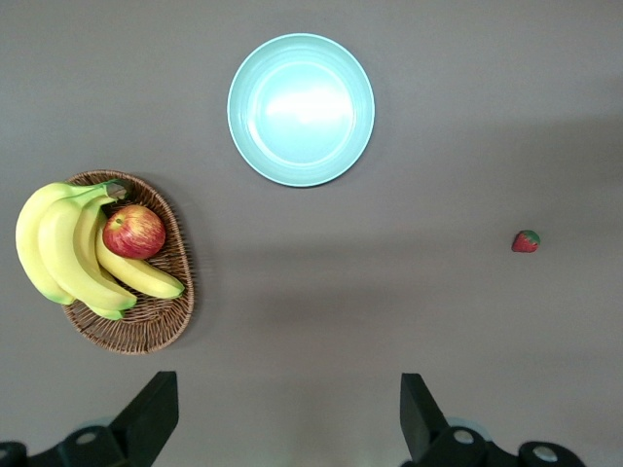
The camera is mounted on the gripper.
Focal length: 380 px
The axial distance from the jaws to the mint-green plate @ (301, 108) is 37.4 cm.
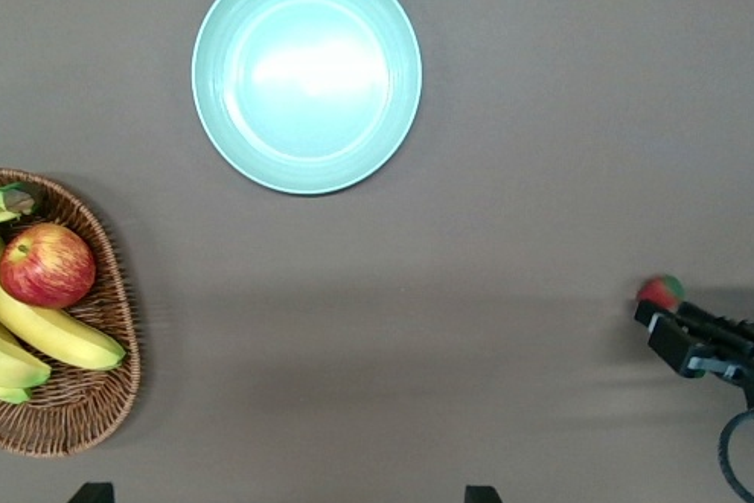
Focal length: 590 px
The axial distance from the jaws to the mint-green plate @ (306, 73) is 37.6 cm.
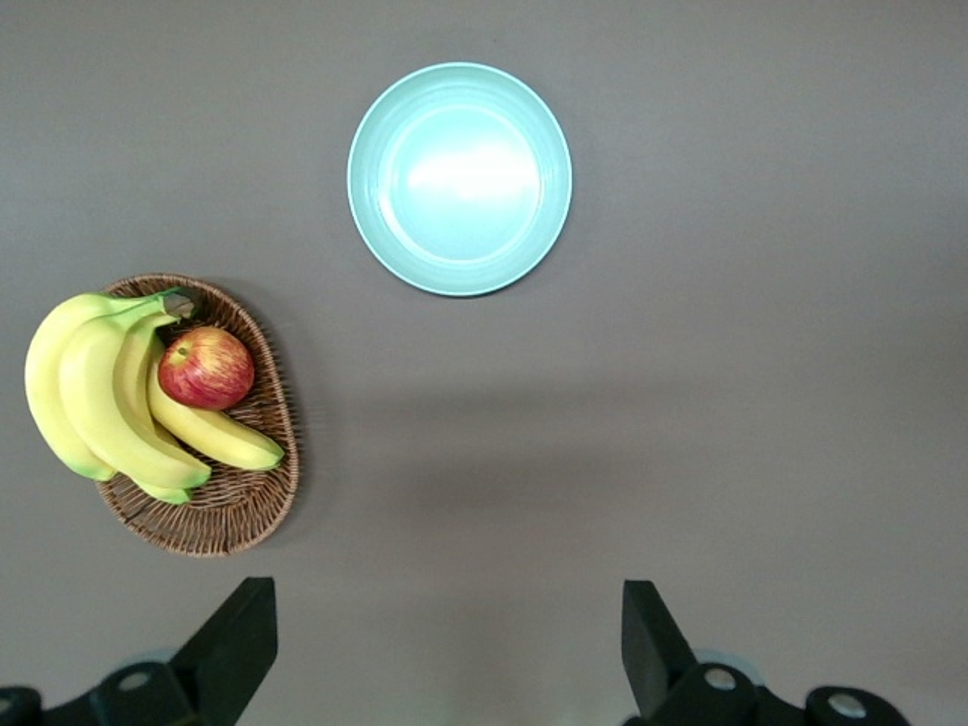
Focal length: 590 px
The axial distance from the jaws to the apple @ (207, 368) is 35.1 cm.
